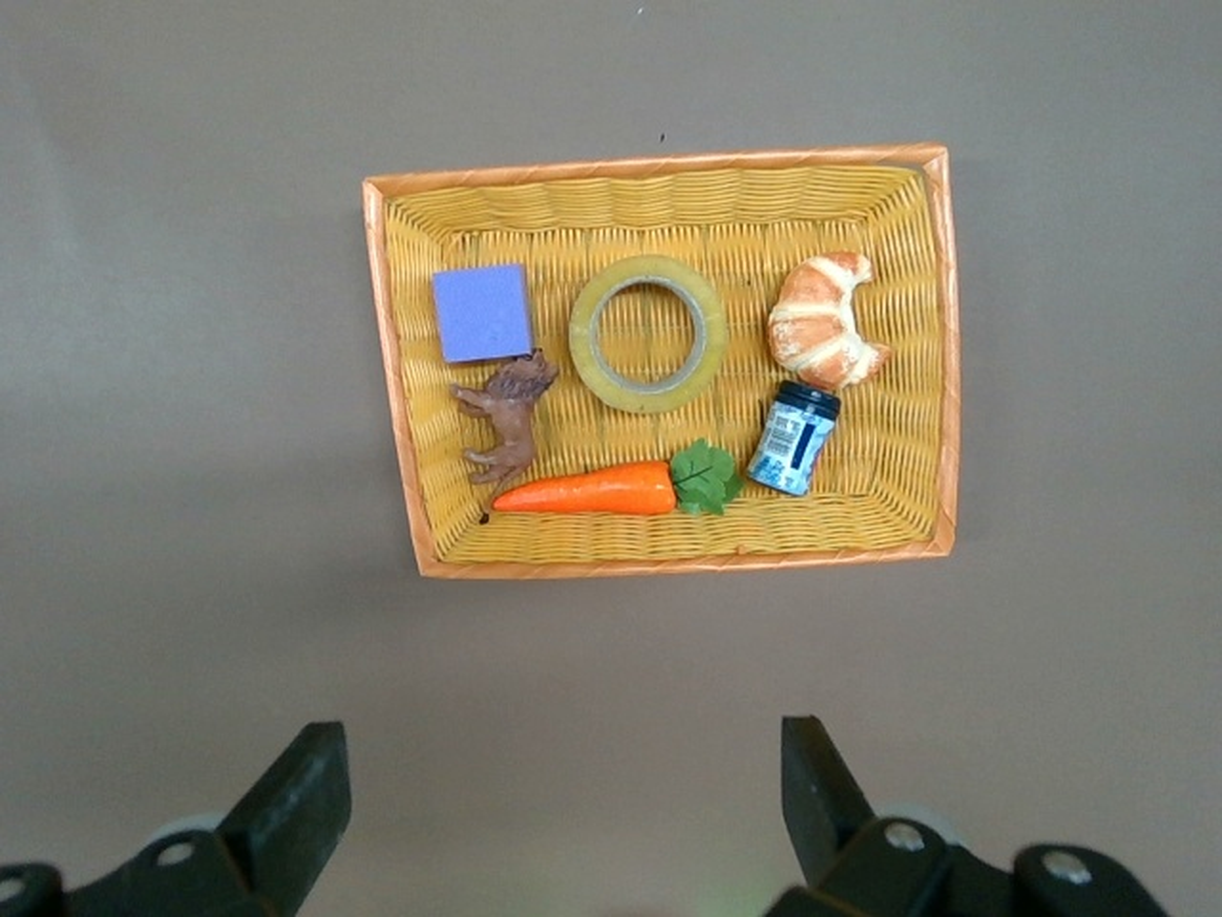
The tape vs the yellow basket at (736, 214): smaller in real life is the tape.
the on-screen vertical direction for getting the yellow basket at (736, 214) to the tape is down
